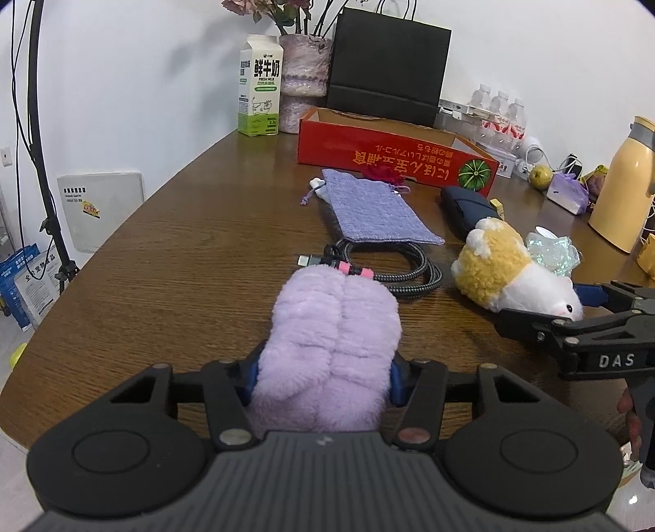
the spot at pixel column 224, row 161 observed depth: 433mm
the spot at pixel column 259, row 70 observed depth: 505mm
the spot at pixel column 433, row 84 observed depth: 552mm
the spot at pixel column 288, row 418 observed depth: 98mm
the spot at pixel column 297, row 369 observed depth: 105mm
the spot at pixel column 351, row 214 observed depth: 271mm
